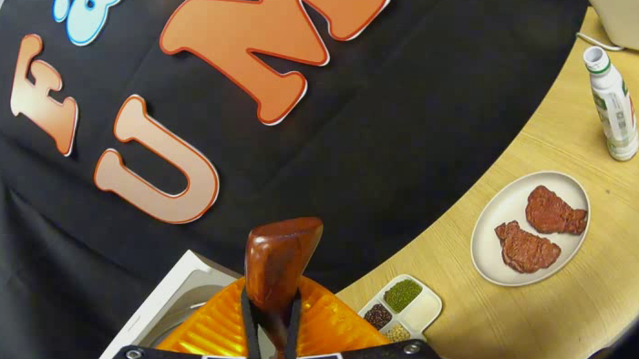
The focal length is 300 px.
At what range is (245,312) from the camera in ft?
0.338

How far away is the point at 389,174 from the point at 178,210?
0.501 meters

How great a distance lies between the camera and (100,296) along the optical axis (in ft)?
1.856

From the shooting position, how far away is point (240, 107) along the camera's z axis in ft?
1.734

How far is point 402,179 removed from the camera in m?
0.612

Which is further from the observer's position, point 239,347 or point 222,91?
point 222,91

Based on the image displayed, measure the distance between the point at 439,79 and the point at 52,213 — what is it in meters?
1.147

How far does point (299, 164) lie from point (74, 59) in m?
0.607

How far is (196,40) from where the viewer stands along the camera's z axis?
0.452m

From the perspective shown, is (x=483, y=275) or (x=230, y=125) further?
(x=230, y=125)

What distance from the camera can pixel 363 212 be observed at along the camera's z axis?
0.653 meters

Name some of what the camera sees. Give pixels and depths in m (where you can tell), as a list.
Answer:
- small seasoning dish (402, 303): 0.487 m
- toaster (630, 6)
- bottle (613, 103)

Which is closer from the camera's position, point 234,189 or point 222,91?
point 222,91

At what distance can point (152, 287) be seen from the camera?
683mm

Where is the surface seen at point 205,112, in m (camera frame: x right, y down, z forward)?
(-0.222, -0.148, 0.531)

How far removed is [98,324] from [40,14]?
95.6cm

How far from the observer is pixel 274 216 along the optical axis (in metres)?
0.658

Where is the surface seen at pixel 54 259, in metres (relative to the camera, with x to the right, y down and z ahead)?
(-0.739, 0.304, 0.557)
